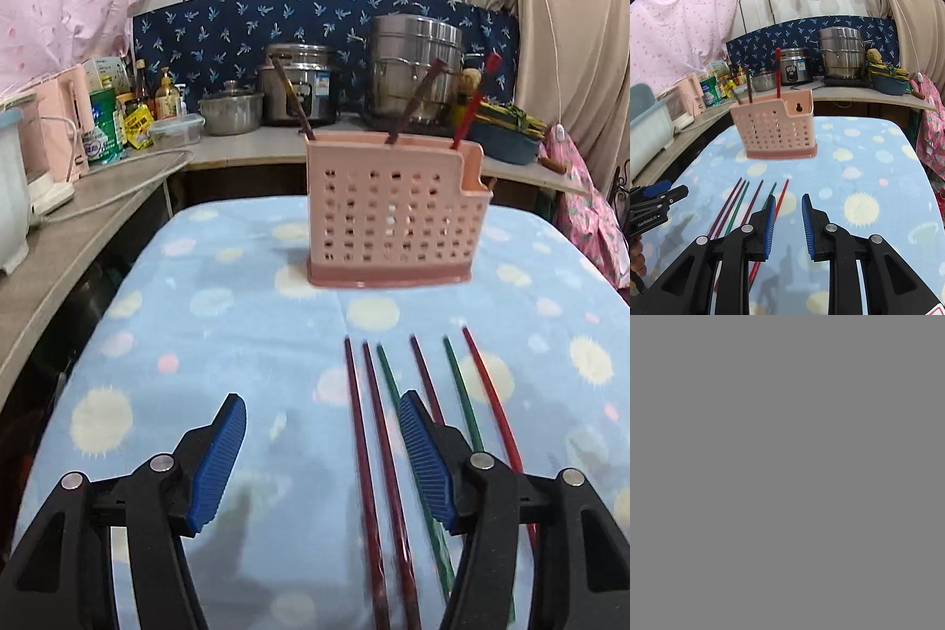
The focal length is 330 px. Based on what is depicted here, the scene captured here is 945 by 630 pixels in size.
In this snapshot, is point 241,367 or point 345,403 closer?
point 345,403

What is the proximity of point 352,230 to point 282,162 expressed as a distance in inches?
15.80

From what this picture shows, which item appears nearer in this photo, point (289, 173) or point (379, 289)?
point (379, 289)

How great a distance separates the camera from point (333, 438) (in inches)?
8.43

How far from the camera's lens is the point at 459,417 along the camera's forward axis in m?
0.220

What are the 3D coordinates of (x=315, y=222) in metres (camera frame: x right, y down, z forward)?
(0.000, -0.085, 0.296)

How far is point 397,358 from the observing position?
0.872 ft

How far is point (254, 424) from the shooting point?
222mm

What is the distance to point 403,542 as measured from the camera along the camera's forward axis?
15.7 cm

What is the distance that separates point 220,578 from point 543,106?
1493 millimetres

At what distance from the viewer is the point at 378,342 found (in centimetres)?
27.6

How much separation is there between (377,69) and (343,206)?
72.0 cm

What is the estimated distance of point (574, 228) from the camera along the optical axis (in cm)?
75.1

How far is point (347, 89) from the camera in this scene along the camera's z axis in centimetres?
100.7

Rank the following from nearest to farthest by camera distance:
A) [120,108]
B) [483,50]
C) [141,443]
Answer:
[141,443]
[120,108]
[483,50]

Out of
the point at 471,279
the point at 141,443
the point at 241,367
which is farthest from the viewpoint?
the point at 471,279

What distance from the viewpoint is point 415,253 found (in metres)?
0.315

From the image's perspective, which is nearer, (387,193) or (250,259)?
(387,193)

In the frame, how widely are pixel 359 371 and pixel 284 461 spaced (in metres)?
0.093

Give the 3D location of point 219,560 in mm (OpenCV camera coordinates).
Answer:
(-57, 145, 149)

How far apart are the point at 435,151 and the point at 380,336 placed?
0.561ft

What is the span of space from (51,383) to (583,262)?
910 mm

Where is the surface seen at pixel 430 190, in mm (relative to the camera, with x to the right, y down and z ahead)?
(105, -114, 270)
